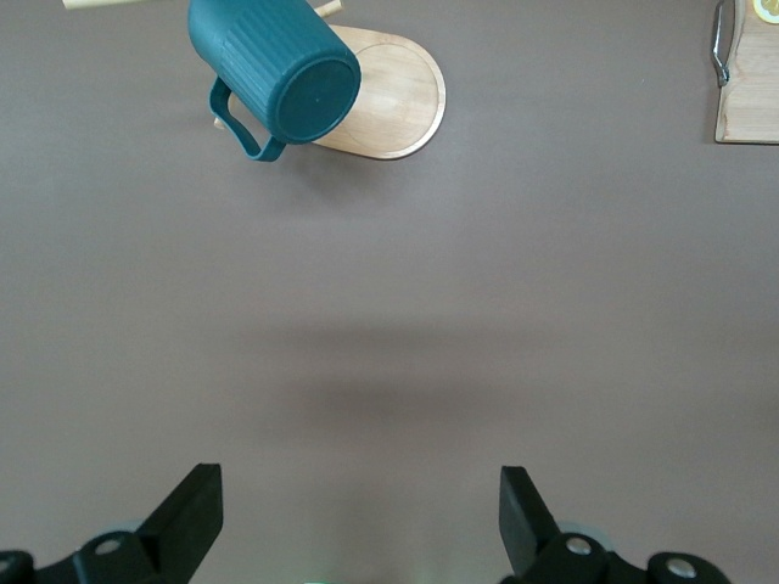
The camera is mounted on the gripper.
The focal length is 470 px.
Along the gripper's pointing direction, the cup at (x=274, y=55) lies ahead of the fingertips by 14 cm.
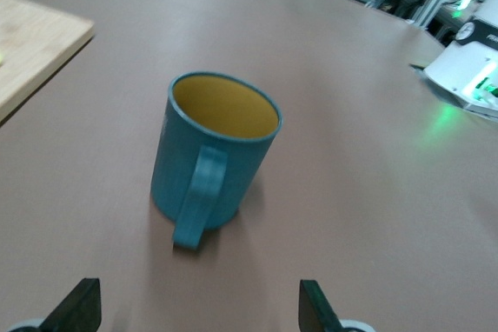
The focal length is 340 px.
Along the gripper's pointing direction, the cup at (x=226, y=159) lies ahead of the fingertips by 5 cm.
